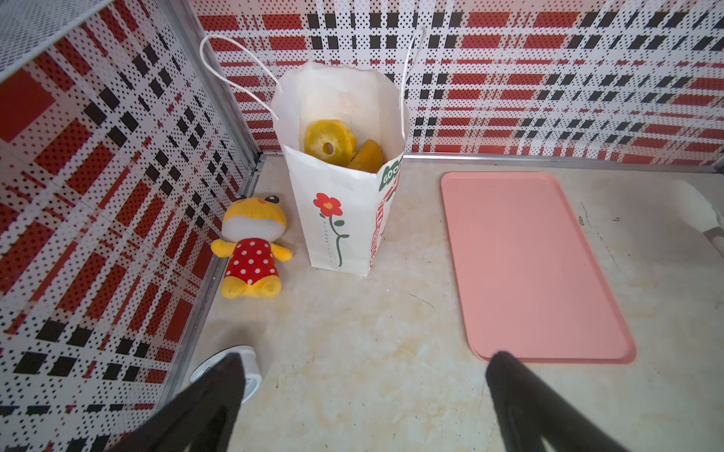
What is the current distance between the fingertips and the paper bag located at (340, 231) (millimetres)? Digits only.
270
How far is the plush toy located at (251, 254) from where the fingertips are (millimetres)? Digits only.
406
